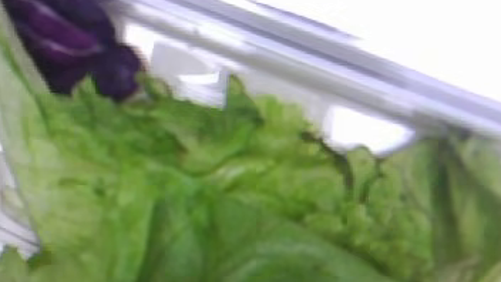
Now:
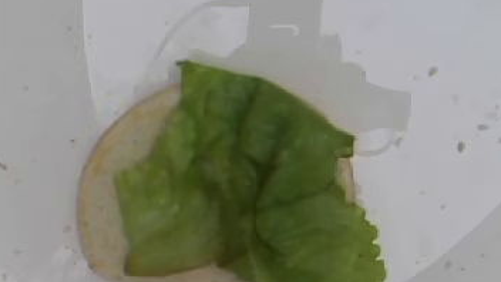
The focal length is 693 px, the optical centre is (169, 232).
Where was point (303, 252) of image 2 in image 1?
out of view
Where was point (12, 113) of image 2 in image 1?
out of view
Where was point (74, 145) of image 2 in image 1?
out of view
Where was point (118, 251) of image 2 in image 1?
out of view
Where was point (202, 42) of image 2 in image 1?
out of view
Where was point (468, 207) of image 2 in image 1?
out of view
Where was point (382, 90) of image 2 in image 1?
out of view
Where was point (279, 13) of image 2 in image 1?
out of view
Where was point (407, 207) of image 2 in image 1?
out of view
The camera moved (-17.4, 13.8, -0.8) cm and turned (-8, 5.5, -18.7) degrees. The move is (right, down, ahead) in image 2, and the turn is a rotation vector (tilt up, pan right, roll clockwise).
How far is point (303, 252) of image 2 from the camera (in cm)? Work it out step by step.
In image 1: out of view, so can't triangulate
Estimated depth ≈ 21.4 cm
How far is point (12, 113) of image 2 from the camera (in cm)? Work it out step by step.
In image 1: out of view, so can't triangulate
Estimated depth ≈ 23.1 cm
